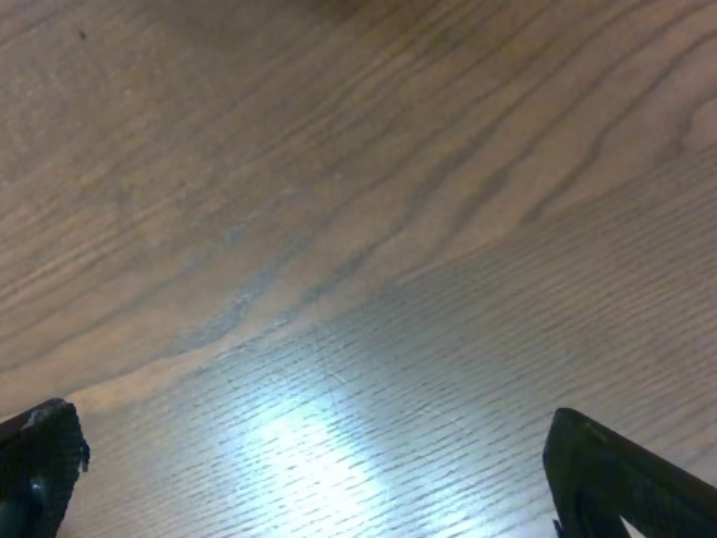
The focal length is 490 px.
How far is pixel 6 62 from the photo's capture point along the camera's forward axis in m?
0.219

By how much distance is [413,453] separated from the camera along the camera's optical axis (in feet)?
0.859

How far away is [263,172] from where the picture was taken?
23.3 cm

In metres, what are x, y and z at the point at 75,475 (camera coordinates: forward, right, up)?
(0.092, -0.057, -0.042)

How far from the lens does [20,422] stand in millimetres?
78

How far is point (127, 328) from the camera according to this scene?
0.802 feet

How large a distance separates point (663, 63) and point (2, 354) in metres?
0.359

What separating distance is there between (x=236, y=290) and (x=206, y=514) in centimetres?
13.2

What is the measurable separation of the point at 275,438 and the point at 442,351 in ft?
0.329

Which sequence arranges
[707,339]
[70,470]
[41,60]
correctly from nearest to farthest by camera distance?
[70,470], [41,60], [707,339]

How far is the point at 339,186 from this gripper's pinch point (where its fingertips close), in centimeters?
16.0

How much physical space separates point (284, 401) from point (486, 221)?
0.137 m

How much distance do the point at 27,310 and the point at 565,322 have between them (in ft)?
0.914

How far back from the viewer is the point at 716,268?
24.8cm

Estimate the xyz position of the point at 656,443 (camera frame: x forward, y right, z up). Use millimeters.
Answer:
(264, 151, -89)

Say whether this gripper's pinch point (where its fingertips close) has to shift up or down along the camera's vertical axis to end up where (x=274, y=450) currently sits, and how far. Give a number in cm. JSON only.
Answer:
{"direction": "down", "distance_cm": 6.4}

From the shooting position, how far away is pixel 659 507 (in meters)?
0.070

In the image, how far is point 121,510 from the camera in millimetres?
263

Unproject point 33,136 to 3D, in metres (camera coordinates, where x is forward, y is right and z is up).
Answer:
(0.225, -0.163, 0.067)

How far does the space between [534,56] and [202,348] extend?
0.214 metres

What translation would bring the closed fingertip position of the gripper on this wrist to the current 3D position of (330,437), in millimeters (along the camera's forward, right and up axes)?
(164, -5, -55)

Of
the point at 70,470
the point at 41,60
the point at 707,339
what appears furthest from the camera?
the point at 707,339

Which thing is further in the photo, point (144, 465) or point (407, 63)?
point (144, 465)

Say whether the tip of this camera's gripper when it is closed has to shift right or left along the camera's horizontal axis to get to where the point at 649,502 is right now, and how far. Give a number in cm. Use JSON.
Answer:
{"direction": "right", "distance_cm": 5.1}

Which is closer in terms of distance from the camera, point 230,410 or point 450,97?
point 450,97

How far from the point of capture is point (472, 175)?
23.7 cm
